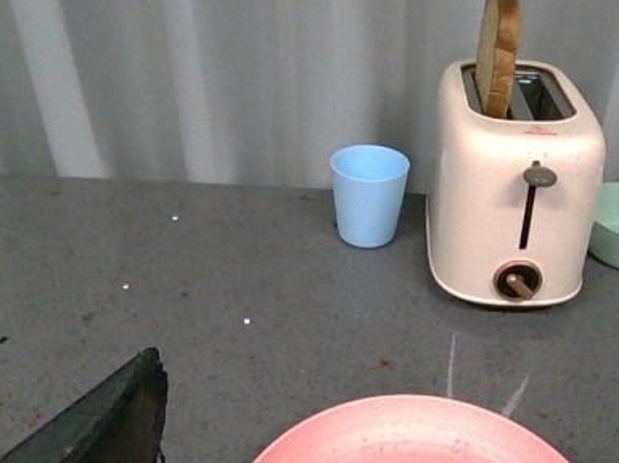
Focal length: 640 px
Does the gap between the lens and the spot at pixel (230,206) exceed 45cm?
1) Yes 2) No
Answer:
1) Yes
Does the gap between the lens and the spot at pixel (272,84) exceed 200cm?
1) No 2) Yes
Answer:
1) No
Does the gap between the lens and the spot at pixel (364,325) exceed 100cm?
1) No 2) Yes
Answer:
1) No
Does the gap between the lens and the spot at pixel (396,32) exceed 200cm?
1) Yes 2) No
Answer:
2) No
